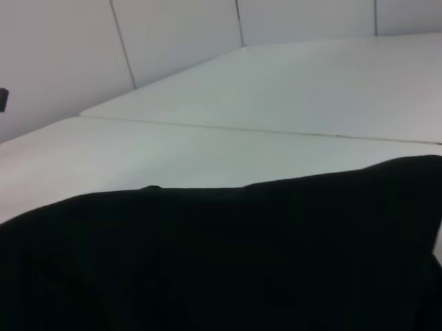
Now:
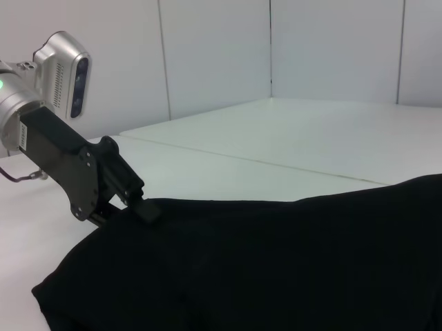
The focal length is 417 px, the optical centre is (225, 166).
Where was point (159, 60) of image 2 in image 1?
[110, 24]
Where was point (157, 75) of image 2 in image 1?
[111, 42]
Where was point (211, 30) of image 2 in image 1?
out of view
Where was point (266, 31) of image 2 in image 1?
out of view
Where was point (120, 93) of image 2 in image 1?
[73, 68]
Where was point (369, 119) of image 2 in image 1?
[347, 58]
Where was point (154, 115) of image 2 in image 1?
[116, 86]
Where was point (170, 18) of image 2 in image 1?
out of view
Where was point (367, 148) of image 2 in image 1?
[344, 95]
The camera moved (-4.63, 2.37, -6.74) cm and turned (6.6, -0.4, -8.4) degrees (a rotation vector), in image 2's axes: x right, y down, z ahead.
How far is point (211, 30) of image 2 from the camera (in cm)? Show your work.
Same point in image 1: out of view, so can't triangulate
Depth by eye ~ 117.9 cm
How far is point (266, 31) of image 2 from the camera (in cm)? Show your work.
Same point in image 1: out of view, so can't triangulate
Depth by eye ~ 132.0 cm
